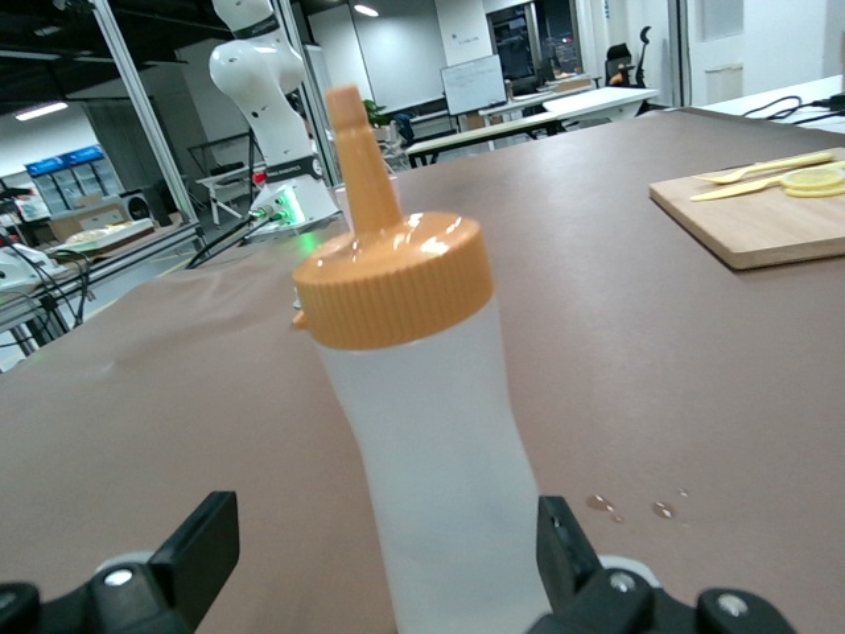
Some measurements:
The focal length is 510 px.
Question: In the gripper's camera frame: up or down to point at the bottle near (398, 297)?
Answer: up

